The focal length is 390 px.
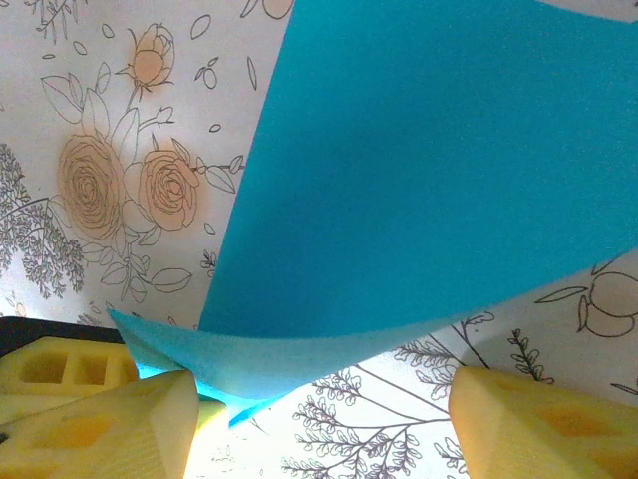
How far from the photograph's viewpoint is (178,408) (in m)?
0.082

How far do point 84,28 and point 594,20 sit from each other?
144 millimetres

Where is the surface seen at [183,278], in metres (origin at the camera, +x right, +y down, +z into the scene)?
(-0.046, 0.013, 0.129)

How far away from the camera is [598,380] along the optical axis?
0.079 meters

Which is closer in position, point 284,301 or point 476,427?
point 476,427

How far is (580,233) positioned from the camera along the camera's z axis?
0.074 meters

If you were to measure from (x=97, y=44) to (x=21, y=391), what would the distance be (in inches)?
4.22

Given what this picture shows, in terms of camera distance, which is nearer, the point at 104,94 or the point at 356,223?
the point at 356,223

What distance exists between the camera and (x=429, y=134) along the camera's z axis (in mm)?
83

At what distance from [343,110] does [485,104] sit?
0.103 ft

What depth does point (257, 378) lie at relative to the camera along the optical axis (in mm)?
97

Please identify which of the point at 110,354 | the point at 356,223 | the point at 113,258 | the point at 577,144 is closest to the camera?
the point at 577,144

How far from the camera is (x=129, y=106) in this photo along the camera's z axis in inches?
4.95

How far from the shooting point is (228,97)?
10.7cm

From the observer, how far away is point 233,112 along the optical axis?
10.7 cm

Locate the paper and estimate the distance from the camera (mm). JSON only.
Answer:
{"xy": [428, 169], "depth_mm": 85}

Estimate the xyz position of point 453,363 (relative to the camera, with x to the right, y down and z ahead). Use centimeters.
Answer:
(3.1, 3.0, 9.2)

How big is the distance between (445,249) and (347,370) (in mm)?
44
